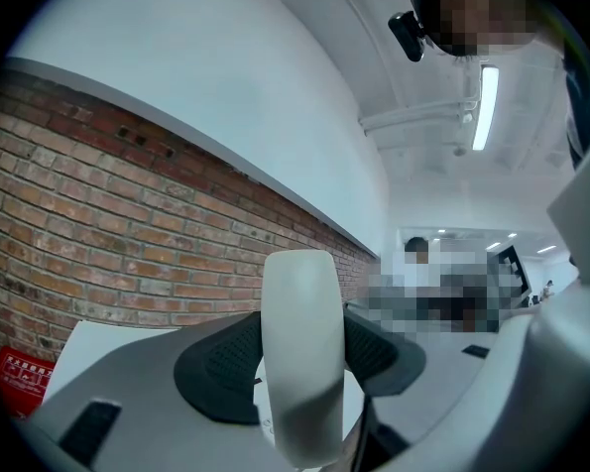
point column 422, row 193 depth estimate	7.5 ft
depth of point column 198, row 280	1.7 ft
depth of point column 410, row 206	7.9 ft
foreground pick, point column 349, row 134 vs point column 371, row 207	Point column 349, row 134
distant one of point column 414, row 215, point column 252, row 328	Point column 414, row 215
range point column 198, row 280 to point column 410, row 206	10.7 ft
